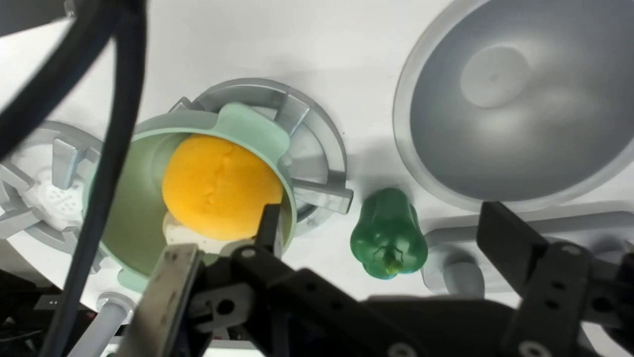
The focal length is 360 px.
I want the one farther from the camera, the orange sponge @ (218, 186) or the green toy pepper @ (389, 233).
the green toy pepper
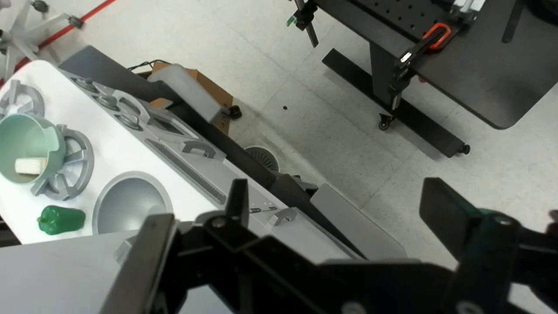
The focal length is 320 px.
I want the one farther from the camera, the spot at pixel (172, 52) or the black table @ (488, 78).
the spot at pixel (172, 52)
